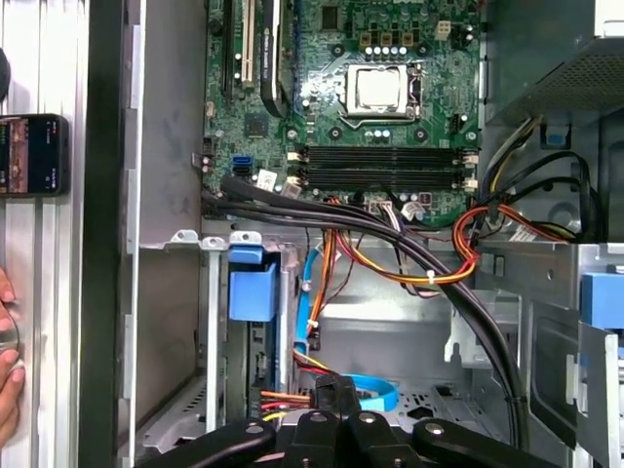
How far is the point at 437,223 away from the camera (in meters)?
0.339

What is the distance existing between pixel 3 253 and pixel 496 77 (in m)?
0.498

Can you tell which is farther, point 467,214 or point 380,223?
point 467,214

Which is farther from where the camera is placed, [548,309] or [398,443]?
[548,309]

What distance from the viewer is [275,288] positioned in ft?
0.715

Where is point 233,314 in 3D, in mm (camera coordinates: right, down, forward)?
(-42, 40, 206)

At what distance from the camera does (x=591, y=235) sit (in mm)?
327

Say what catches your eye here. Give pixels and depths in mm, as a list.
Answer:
- disk [253, 292]: 207 mm

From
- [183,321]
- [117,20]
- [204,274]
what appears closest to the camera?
[117,20]

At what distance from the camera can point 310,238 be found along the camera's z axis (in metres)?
0.300

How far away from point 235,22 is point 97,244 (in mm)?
255

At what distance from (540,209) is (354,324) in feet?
0.646

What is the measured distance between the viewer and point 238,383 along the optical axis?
0.211m

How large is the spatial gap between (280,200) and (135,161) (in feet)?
0.342

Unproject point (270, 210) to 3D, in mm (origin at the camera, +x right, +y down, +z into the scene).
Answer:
(-30, -21, 279)

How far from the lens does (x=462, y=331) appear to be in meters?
0.295

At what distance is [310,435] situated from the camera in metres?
0.100

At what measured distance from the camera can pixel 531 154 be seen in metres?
0.340
